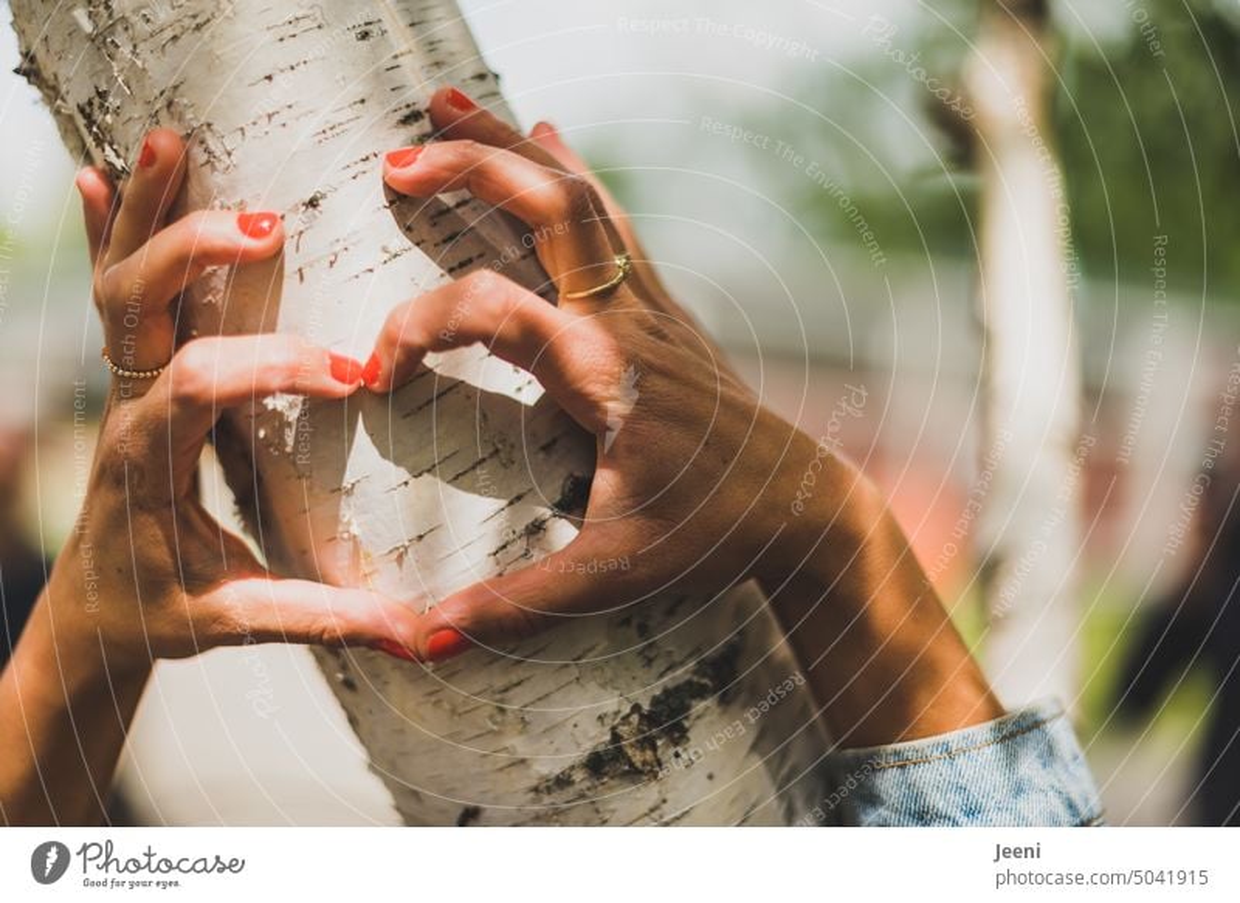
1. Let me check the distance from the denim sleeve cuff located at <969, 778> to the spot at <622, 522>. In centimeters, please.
18.3
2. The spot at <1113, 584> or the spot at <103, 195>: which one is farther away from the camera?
spot at <1113, 584>
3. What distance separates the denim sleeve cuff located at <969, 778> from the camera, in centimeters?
58.8
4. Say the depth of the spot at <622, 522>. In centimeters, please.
52.0
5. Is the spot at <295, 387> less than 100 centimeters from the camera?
yep
